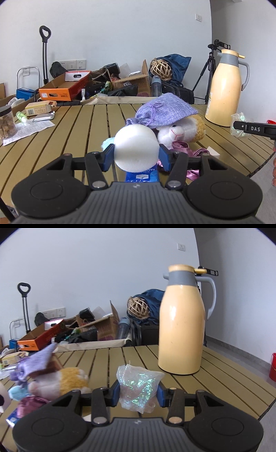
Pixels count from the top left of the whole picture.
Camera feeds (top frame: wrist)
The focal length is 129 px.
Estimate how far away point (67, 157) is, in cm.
8.5
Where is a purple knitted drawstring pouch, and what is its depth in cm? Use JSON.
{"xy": [165, 110], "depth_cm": 22.4}
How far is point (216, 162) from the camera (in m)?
0.078
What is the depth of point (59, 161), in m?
0.080
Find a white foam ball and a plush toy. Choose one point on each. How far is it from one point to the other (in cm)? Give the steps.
White foam ball: pixel (136, 148), depth ≈ 13.4 cm
Plush toy: pixel (179, 132), depth ≈ 21.7 cm
Difference in the image plane ≈ 7.5 cm
Depth difference = 21.7 − 13.4 = 8.3 cm
Distance = √(difference in the image plane² + depth difference²) = √(7.5² + 8.3²) = 11.2 cm
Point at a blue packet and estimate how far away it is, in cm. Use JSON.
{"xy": [143, 175], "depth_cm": 19.1}
